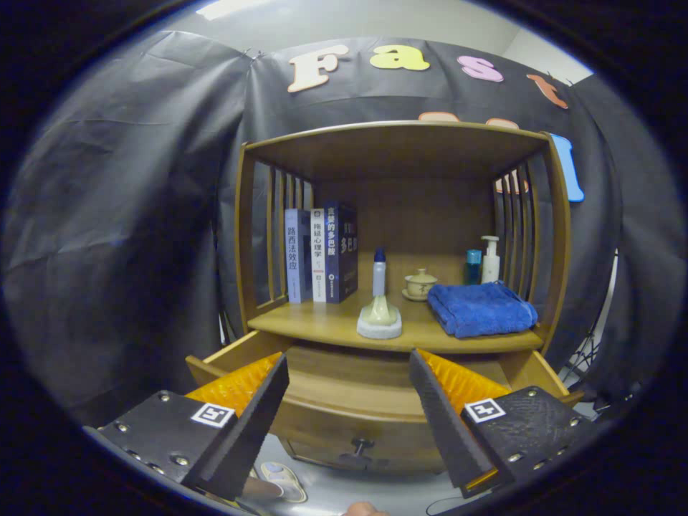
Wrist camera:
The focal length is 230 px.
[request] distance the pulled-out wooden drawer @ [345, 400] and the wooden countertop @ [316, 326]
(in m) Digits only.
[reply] 0.167
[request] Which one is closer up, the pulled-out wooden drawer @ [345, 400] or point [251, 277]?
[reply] pulled-out wooden drawer @ [345, 400]
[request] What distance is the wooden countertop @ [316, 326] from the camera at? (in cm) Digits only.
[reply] 41.4
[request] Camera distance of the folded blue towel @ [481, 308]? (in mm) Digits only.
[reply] 336
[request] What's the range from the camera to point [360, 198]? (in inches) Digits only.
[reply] 27.6
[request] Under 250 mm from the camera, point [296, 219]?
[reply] Nope.
